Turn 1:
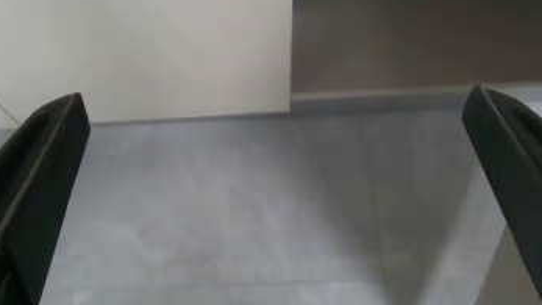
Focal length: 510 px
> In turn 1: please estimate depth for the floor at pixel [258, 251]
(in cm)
75.5
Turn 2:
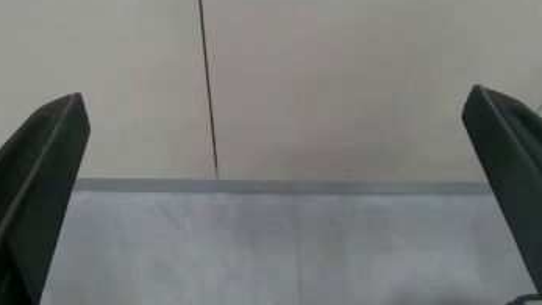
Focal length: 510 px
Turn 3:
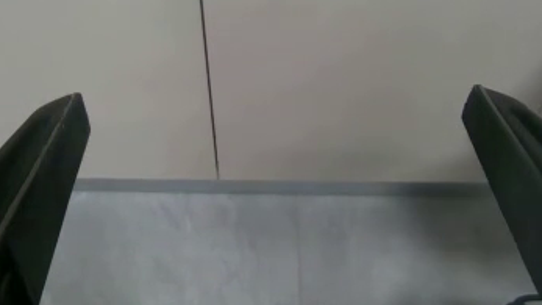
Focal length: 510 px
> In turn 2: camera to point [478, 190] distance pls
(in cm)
83.9
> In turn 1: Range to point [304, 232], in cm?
76.9
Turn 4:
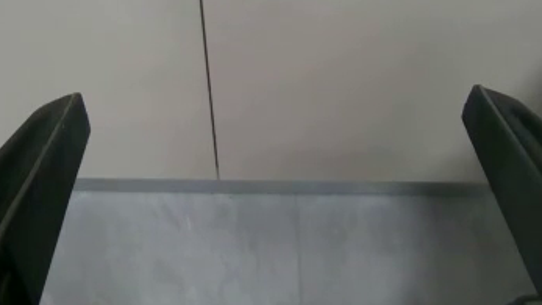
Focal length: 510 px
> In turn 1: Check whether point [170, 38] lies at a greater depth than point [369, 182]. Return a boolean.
false
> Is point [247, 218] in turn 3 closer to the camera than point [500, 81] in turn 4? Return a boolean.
false
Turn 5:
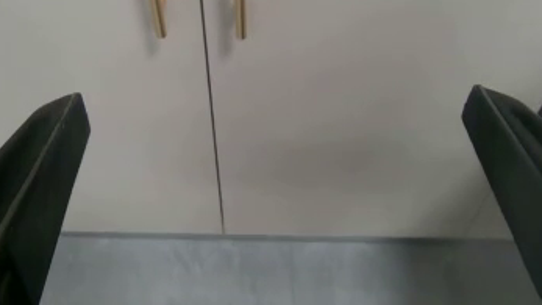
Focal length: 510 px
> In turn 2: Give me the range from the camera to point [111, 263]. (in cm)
74.0
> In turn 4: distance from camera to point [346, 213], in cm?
81.9
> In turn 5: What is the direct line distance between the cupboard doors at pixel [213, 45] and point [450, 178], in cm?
41.2
